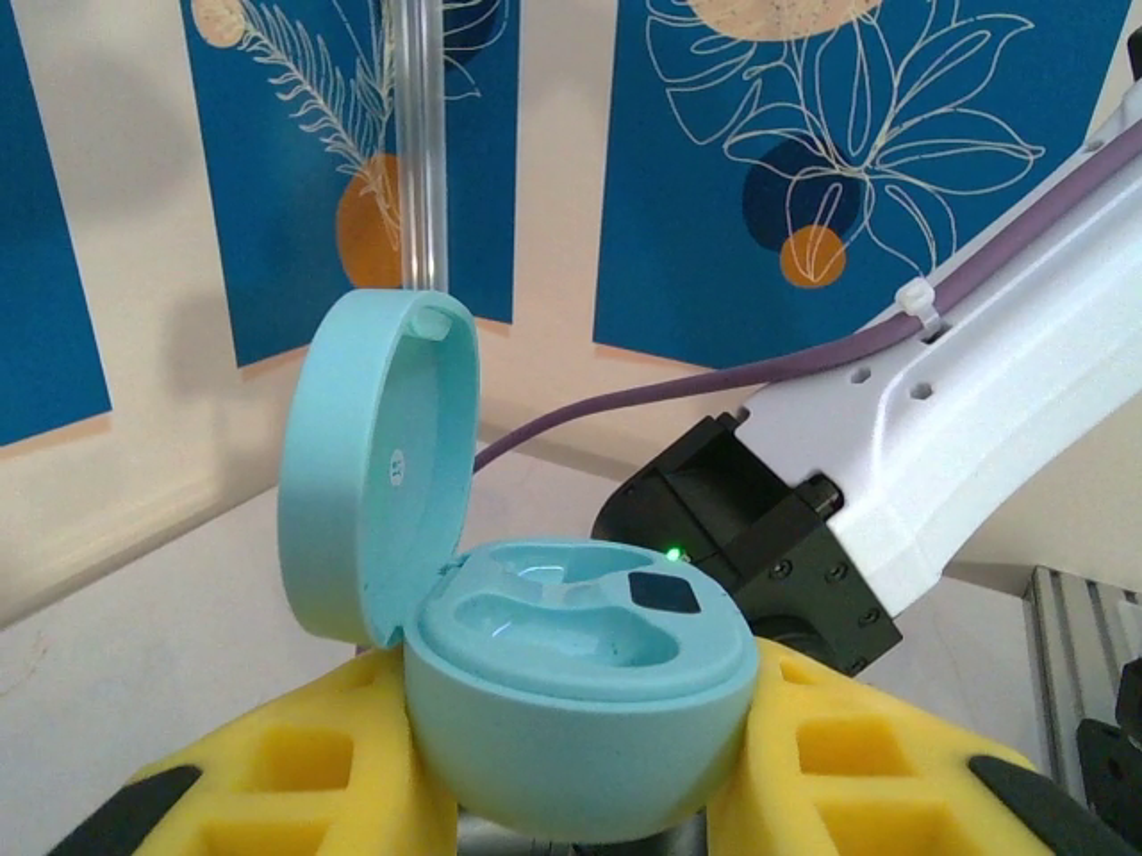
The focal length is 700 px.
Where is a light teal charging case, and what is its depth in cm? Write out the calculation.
Position in the image: (580, 673)
Endpoints: (300, 379), (695, 809)
Span in pixels = sqrt((695 - 300)^2 + (809 - 379)^2) = 584 px
Actual span ≈ 5.6 cm
Distance from the camera = focal length * actual span / span in pixels = 700 * 5.6 / 584 = 6.7 cm
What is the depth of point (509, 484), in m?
0.76
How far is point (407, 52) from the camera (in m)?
0.77
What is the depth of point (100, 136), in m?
0.53
